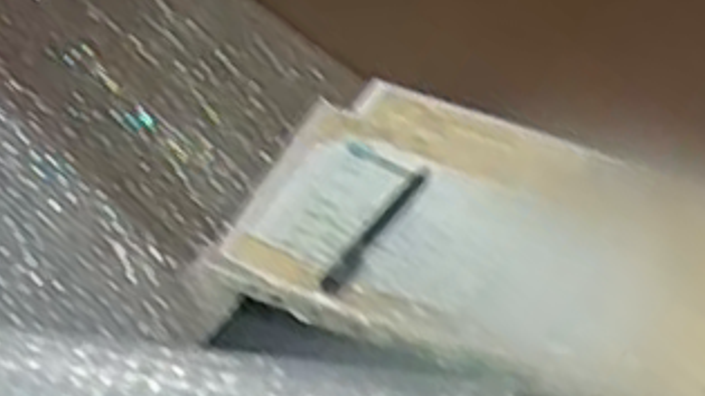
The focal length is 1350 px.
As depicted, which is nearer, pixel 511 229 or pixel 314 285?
pixel 314 285

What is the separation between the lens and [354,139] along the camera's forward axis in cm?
89.0

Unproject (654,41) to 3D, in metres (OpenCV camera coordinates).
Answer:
(0.255, -0.134, 1.178)

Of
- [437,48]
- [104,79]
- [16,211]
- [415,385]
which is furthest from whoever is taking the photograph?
[437,48]

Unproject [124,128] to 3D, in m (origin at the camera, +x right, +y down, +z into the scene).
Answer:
(-0.136, -0.041, 0.802)

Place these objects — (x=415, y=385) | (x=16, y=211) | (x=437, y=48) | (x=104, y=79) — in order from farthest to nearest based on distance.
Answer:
(x=437, y=48) → (x=104, y=79) → (x=16, y=211) → (x=415, y=385)

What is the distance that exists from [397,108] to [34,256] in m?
0.32

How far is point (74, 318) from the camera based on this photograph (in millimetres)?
681

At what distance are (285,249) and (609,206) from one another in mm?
221

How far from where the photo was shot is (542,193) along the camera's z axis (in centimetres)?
88.3

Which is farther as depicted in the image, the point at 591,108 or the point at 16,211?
the point at 591,108

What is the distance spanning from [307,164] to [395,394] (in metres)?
0.25

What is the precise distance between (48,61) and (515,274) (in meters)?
0.31

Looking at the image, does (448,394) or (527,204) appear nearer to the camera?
(448,394)

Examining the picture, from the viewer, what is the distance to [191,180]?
80.8 centimetres

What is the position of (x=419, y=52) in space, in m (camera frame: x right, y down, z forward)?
(0.057, -0.124, 1.166)

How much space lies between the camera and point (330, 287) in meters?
0.77

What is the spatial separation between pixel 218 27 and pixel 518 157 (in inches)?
8.76

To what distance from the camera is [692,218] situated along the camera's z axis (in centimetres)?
86.3

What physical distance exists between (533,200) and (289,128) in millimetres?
163

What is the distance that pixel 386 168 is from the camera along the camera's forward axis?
2.847 feet

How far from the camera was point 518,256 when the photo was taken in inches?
32.48

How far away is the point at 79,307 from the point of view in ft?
2.25
